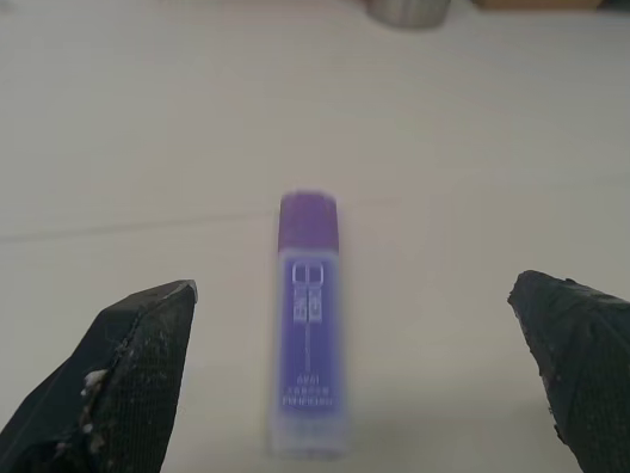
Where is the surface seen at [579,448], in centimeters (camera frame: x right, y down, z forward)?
(4.4, 3.5, 7.6)

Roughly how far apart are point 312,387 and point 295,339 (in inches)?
0.73

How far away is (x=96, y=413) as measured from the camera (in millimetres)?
59

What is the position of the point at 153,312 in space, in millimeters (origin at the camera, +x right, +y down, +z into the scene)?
(-27, 13, 79)

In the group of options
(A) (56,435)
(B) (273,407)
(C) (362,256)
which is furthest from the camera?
(C) (362,256)

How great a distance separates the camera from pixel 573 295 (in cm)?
8.2

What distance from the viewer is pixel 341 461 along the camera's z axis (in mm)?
149

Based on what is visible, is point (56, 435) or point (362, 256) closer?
point (56, 435)

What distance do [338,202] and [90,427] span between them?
0.644 ft

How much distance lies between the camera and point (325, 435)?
149 millimetres

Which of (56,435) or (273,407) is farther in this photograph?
(273,407)

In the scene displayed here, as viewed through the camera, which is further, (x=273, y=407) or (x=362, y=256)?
(x=362, y=256)

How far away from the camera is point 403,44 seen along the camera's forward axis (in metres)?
0.398

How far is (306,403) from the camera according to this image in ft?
0.494

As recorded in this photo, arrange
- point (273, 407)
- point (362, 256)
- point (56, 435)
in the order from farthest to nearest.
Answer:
point (362, 256) > point (273, 407) > point (56, 435)

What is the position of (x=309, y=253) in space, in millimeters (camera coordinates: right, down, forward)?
(-2, 7, 190)

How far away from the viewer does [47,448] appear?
5.5 centimetres

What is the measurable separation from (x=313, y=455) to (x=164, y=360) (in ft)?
0.292

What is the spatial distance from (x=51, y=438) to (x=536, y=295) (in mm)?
84

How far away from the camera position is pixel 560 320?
0.083 metres

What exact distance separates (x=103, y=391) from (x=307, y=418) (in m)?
0.098

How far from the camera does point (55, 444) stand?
0.055 metres
